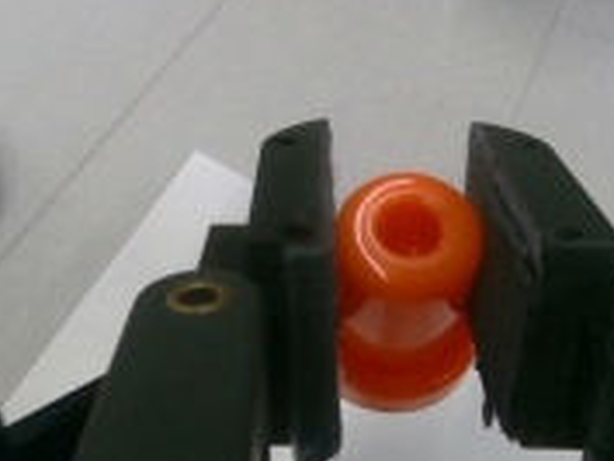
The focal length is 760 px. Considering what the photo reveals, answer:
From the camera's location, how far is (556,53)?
23.2 cm

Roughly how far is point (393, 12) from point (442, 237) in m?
0.15

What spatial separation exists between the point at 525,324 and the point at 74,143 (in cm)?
13.9

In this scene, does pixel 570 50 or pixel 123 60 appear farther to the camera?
pixel 570 50

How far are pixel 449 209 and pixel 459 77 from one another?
0.13 meters

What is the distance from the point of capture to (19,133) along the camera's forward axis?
18.9 centimetres

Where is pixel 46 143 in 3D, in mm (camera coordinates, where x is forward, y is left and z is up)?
(188, 63, 21)

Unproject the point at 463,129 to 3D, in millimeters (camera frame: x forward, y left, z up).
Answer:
(208, -43, 28)

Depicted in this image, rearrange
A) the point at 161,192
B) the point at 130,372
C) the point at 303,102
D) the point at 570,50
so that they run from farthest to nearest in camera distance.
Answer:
1. the point at 570,50
2. the point at 303,102
3. the point at 161,192
4. the point at 130,372

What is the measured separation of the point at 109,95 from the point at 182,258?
0.05m

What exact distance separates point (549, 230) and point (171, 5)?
171mm

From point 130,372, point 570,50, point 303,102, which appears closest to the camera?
point 130,372

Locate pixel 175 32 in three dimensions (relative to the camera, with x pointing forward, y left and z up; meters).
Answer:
(0.216, 0.037, 0.055)

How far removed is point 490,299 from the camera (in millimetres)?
92

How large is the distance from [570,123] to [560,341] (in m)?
0.15

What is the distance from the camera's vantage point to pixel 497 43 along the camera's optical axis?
0.23 m

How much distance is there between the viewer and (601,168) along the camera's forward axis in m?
0.21

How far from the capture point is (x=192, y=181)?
0.612 ft

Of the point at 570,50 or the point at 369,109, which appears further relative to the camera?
the point at 570,50

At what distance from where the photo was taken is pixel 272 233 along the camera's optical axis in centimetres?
8.0

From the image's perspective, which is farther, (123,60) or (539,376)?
(123,60)

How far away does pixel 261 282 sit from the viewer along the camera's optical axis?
8.0 cm

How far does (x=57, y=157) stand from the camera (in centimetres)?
18.6
